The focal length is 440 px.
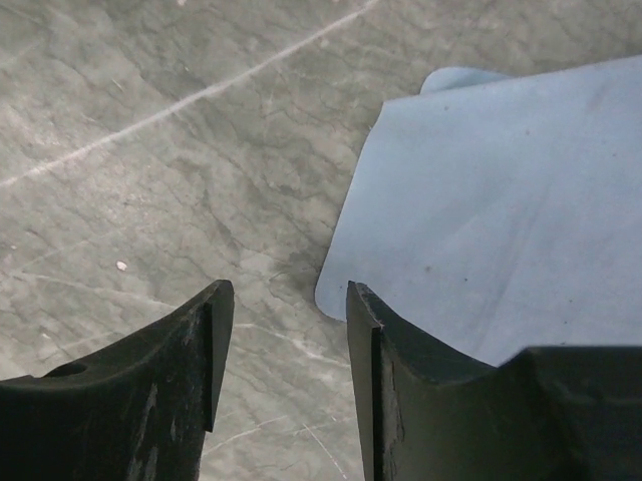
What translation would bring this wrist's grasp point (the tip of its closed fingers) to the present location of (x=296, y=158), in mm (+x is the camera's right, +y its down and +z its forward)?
(1, -50, 20)

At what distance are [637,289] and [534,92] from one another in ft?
0.294

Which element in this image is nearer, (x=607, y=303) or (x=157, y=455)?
(x=157, y=455)

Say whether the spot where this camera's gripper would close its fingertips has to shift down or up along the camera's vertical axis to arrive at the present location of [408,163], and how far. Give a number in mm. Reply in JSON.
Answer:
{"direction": "up", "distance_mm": 47}

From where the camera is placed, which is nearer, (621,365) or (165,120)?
(621,365)

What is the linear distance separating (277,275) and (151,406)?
0.111 m

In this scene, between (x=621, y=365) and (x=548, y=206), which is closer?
(x=621, y=365)

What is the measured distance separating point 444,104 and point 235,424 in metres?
0.164

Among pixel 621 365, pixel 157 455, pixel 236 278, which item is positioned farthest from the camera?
pixel 236 278

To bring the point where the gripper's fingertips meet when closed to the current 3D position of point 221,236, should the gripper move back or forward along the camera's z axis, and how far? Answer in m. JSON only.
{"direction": "forward", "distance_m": 0.028}

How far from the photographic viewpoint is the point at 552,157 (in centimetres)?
16.6

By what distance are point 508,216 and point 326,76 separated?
0.088 m

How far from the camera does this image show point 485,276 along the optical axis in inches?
7.00

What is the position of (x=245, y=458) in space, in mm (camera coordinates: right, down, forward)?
(-36, 102, 203)

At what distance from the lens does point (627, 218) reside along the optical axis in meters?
0.170

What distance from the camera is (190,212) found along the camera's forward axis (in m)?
0.175

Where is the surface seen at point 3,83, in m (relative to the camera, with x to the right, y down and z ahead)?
(-0.126, -0.062, 0.165)

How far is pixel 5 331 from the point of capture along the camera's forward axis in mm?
192

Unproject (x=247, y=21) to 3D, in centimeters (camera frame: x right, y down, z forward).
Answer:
(-2.7, -8.0, 15.8)

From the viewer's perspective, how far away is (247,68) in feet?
0.530

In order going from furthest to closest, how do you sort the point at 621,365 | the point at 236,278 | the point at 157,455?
the point at 236,278 > the point at 157,455 > the point at 621,365

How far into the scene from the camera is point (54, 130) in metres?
0.169

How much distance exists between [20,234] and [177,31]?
0.356 ft

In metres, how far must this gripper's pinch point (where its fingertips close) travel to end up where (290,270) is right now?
0.031

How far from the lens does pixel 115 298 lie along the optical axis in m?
0.186

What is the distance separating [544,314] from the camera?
0.181 metres

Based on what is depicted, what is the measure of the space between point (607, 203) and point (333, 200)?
4.13 inches
